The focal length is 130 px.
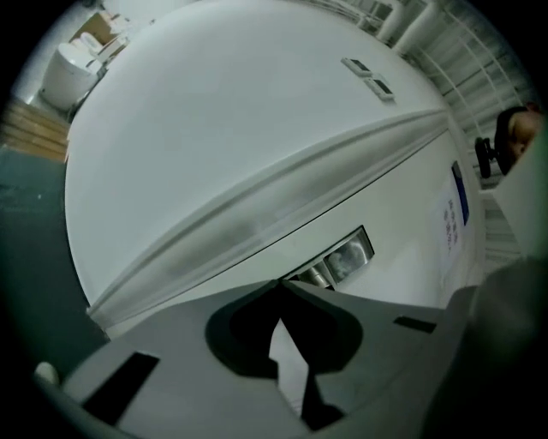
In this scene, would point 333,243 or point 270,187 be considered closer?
point 270,187

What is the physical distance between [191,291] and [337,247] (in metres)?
0.292

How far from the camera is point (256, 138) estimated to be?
0.686 feet

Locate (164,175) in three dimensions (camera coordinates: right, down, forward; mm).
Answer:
(-219, -83, 201)

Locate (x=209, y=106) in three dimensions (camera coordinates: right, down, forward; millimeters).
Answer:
(-145, -241, 210)

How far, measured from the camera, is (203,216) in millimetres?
187

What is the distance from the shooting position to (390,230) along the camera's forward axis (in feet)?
0.748

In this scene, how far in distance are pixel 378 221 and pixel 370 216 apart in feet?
0.086

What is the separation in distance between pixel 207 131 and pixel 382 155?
1.202 ft

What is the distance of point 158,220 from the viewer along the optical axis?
0.193m

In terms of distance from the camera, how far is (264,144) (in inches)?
8.15

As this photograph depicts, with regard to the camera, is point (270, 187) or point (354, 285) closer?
point (270, 187)

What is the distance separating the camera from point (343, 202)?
0.224 meters

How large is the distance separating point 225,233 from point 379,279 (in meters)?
0.332

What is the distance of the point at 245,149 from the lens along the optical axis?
0.675ft

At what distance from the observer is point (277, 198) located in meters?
0.198

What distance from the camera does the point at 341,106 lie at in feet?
0.725

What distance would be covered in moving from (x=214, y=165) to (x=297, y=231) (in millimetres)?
185

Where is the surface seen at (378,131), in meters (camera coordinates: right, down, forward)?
(0.218, -0.183, 0.200)

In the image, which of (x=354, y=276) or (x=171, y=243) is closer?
(x=171, y=243)

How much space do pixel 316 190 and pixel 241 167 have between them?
0.424 feet
